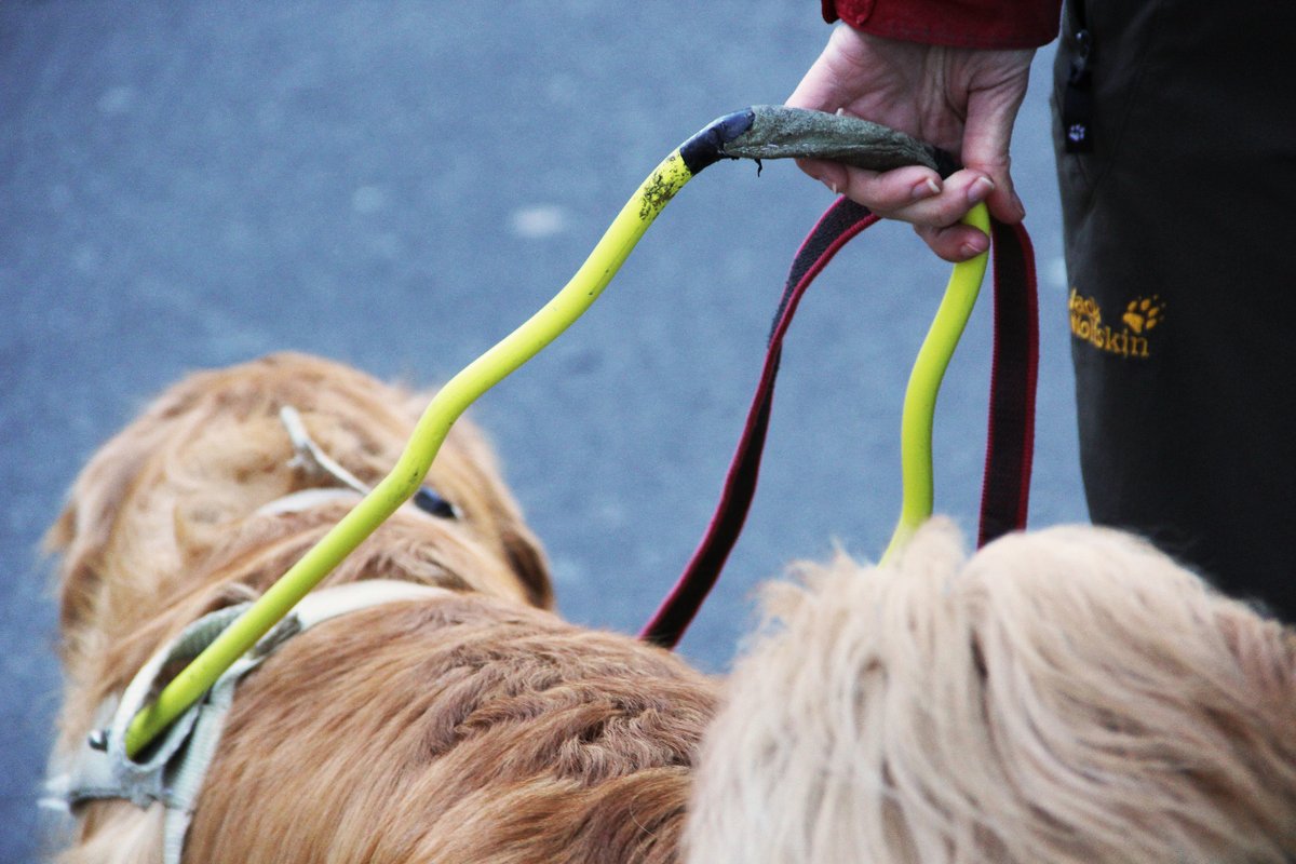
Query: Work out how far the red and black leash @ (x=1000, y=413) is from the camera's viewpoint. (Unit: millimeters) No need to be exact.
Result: I'd say 1054 millimeters.
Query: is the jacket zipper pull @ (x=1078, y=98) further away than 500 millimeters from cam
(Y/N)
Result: Y
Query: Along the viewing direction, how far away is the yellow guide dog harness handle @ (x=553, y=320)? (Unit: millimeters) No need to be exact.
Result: The yellow guide dog harness handle @ (x=553, y=320) sits about 977 millimeters away.
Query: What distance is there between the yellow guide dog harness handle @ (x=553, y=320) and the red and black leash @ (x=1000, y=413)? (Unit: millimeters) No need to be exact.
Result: I get 259 millimeters.
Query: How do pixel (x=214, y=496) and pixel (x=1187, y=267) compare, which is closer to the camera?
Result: Pixel (x=1187, y=267) is closer to the camera.
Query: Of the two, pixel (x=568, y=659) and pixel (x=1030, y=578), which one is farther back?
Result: Probably pixel (x=568, y=659).
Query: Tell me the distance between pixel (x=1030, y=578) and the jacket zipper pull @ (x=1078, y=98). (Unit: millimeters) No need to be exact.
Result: My estimate is 415 millimeters.
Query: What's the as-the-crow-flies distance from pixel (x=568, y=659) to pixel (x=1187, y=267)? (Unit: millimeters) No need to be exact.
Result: I get 403 millimeters.
